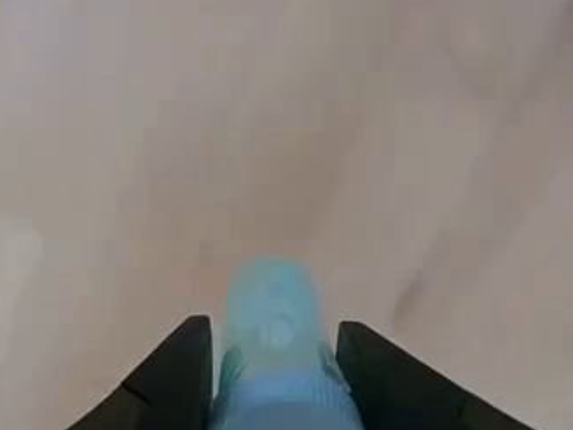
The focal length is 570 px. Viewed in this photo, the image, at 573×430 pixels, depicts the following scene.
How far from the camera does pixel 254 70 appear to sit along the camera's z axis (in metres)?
0.216

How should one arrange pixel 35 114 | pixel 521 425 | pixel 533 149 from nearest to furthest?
pixel 521 425, pixel 35 114, pixel 533 149

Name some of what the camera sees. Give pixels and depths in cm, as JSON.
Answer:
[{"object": "translucent bluish medicine bottle", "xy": [276, 395], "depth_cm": 7.6}]

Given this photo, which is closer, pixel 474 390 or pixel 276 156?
pixel 276 156

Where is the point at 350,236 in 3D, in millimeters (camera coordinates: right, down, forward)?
(25, 9, 228)

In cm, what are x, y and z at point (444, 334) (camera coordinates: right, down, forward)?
(6.5, 5.0, 23.8)

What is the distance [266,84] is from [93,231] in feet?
0.288

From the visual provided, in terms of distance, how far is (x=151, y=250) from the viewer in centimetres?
22.1

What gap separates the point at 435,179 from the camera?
0.750 ft

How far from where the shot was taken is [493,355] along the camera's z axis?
24.1cm

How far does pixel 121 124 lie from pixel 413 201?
11.7 centimetres

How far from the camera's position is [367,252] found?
9.04 inches

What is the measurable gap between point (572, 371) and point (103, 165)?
211mm

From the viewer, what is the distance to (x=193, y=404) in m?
0.068

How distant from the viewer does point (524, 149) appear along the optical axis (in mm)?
230

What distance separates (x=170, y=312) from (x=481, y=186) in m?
0.133

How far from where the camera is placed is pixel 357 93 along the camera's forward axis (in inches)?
8.70
